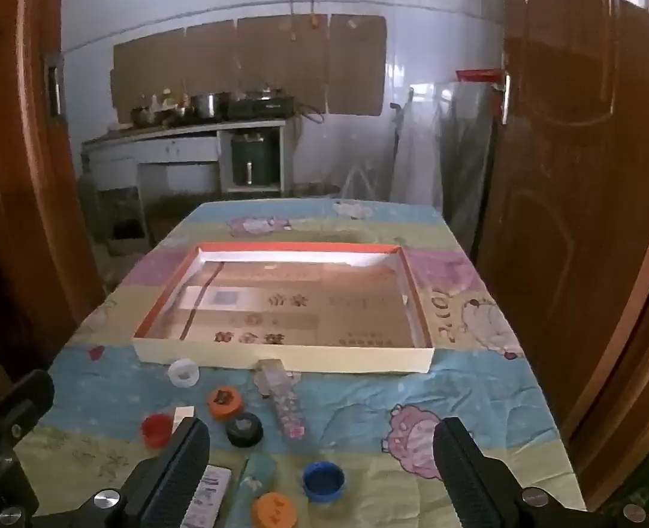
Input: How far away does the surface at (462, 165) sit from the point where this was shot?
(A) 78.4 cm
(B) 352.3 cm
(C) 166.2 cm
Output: (C)
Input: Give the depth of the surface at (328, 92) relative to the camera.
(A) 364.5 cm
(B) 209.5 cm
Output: (B)
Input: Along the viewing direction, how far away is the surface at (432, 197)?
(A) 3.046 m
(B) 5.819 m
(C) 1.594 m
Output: (C)
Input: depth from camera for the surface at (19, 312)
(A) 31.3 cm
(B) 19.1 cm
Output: (A)
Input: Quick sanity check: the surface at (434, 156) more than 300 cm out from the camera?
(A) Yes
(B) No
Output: (B)
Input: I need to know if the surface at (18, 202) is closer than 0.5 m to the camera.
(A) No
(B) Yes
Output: (B)
